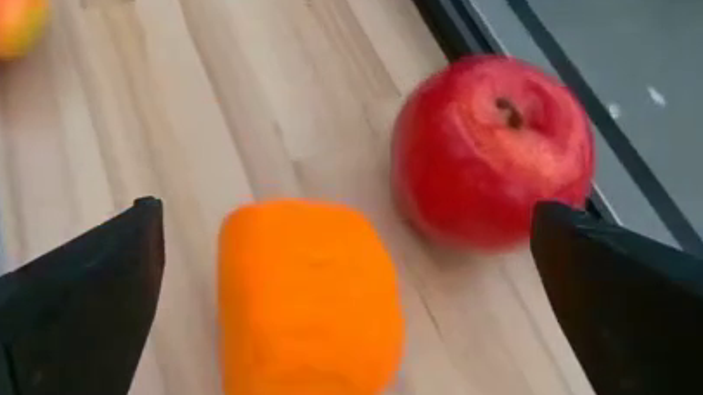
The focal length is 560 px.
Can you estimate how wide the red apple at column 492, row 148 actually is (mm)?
Approximately 75 millimeters.

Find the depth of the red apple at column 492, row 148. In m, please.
It's about 0.202 meters away.

